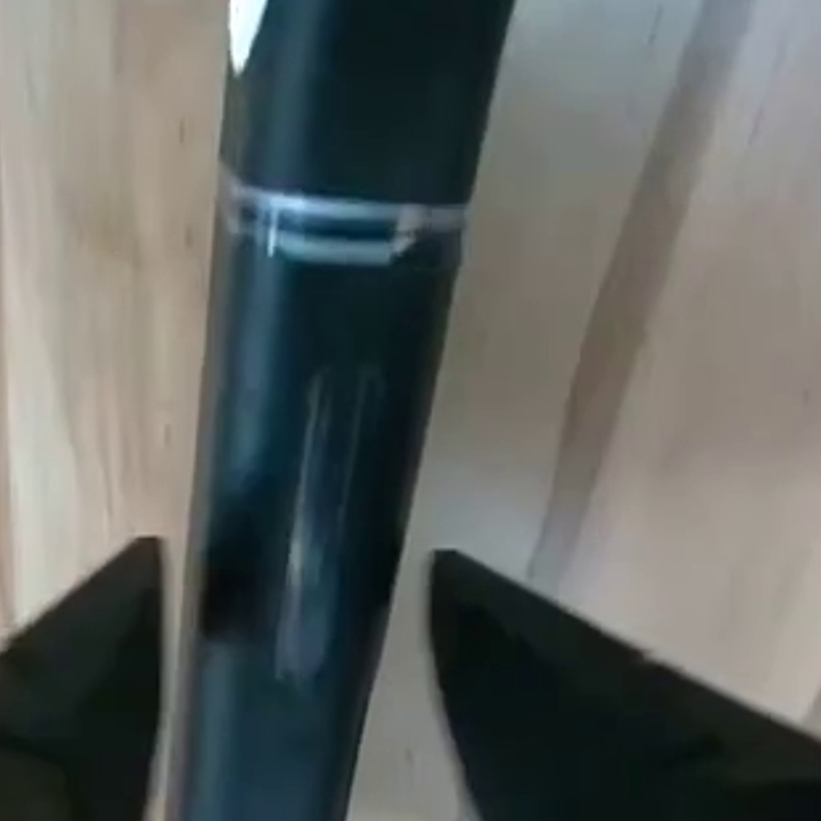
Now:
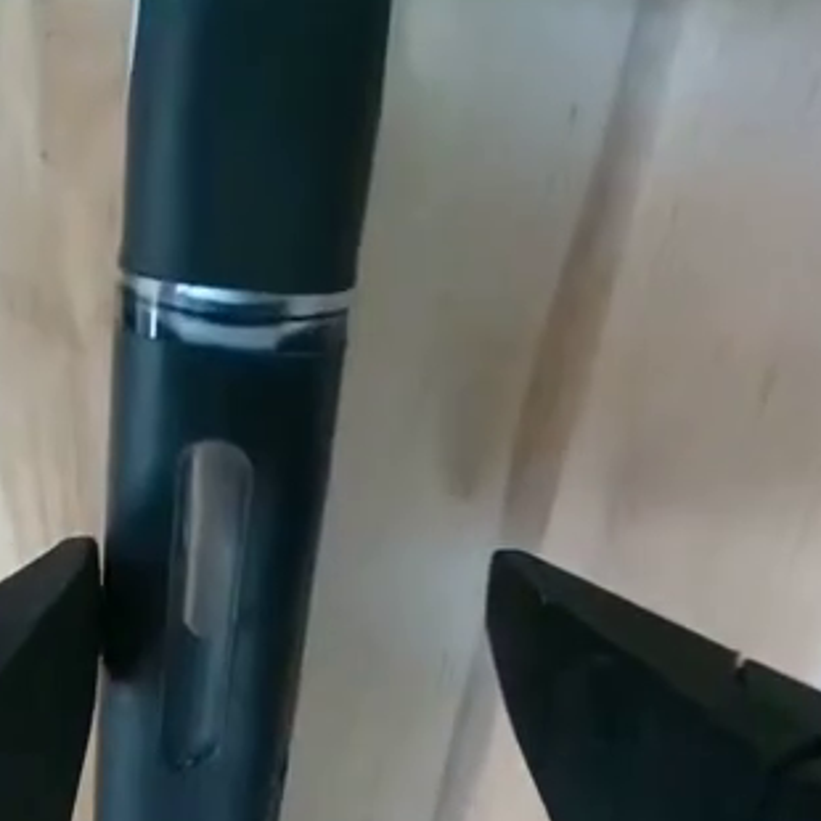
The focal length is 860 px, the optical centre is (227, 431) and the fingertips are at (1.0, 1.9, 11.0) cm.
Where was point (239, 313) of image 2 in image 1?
[358, 228]
